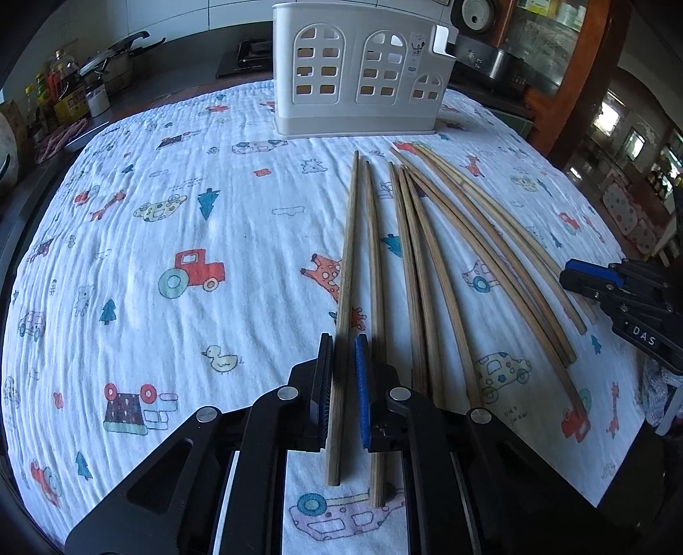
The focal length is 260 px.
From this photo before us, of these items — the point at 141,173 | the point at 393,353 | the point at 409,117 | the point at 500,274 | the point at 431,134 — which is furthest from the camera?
the point at 431,134

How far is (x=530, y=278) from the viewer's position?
0.522 ft

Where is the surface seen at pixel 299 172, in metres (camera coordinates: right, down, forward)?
(-0.036, -0.083, 0.199)

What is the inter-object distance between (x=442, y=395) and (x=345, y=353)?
5.3 cm

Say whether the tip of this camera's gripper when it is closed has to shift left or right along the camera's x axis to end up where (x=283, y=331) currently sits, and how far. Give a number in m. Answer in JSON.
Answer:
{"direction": "left", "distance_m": 0.030}

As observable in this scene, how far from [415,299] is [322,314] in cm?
5.1

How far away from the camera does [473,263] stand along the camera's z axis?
0.165 m

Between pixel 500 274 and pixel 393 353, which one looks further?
pixel 500 274

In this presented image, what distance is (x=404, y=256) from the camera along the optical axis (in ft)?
0.516

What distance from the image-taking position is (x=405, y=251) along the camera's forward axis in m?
0.158

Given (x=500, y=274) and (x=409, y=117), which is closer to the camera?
(x=500, y=274)

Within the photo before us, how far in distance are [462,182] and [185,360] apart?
249mm

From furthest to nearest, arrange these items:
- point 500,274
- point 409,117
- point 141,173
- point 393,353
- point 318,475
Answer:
point 409,117 > point 141,173 > point 500,274 > point 393,353 > point 318,475

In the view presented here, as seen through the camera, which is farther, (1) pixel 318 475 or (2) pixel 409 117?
(2) pixel 409 117

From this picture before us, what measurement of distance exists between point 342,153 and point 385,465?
0.774 feet

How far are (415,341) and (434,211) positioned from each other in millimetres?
107

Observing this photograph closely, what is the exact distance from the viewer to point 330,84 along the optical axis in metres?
0.195

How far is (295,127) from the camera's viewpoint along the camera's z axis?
0.744 ft

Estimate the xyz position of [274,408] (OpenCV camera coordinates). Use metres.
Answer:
(-0.020, 0.038, 0.067)

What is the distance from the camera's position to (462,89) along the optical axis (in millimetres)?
580

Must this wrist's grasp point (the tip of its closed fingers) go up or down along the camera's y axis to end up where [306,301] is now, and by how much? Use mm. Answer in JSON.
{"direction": "up", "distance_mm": 21}

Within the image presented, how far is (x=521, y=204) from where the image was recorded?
220mm

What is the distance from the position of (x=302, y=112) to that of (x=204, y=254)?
0.538 feet

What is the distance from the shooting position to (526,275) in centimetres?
16.0

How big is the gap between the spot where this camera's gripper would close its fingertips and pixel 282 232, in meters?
0.081

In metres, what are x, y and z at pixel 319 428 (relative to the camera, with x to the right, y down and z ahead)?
(-0.007, 0.043, 0.066)

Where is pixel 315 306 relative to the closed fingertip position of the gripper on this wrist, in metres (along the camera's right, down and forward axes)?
(-0.015, -0.019, 0.007)
